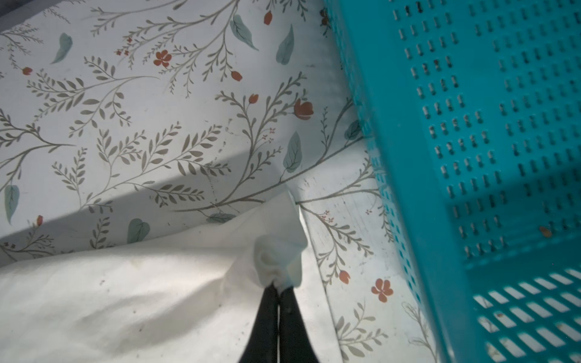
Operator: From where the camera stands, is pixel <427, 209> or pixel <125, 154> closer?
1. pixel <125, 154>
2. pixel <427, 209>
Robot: 2
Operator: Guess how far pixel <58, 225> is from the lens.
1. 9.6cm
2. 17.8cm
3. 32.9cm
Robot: 2
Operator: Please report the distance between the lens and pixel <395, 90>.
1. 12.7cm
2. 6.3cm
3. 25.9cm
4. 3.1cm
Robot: 2
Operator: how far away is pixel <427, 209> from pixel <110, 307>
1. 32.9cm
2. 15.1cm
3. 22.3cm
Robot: 3
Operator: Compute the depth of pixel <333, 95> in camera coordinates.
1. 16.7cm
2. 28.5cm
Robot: 1
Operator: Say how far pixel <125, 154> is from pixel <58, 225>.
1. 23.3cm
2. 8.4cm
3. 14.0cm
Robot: 2
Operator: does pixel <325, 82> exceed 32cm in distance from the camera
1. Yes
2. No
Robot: 2
